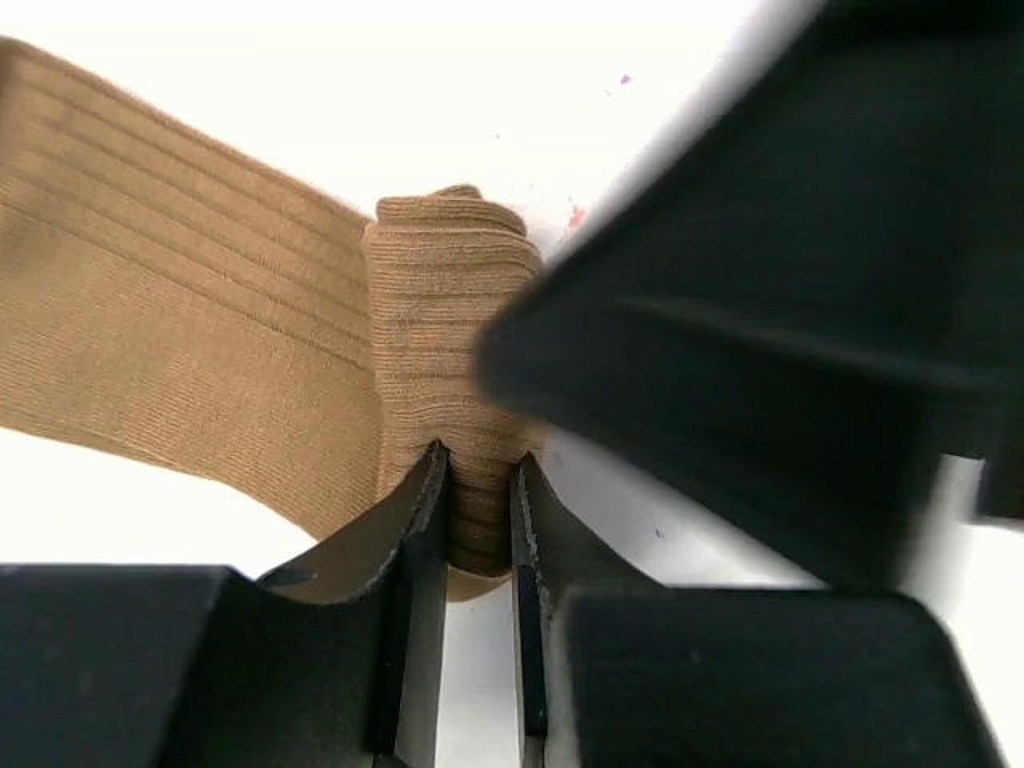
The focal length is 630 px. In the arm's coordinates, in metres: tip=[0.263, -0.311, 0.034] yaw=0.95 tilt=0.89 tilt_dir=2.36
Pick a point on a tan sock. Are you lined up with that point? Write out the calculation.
Tan sock: at (189, 300)
Spot straight below the gripper: (484, 462)
Offset right in the image ≈ -0.073 m
Offset up in the image ≈ 0.040 m
Image right, in the arm's axes = (cos(yaw), sin(yaw)) = (cos(0.95), sin(0.95)) = (0.582, 0.813)
Image up, in the arm's axes = (-sin(yaw), cos(yaw)) = (-0.813, 0.582)
Move = offset right · image right + offset up · image up = -0.073 · (0.582, 0.813) + 0.040 · (-0.813, 0.582) = (-0.075, -0.036) m
Goal = tip + move = (0.263, -0.311) + (-0.075, -0.036) = (0.188, -0.347) m
Distance to move = √((-0.075)² + (-0.036)²) = 0.083 m
Lined up (within 0.02 m)? 0.083 ≥ 0.02, so no
